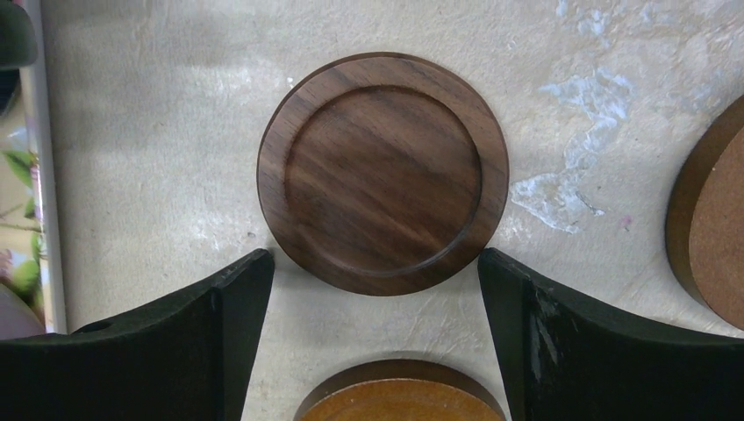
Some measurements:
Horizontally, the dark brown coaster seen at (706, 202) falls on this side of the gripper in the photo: right
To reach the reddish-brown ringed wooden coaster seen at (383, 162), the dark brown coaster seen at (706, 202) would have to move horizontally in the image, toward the left.
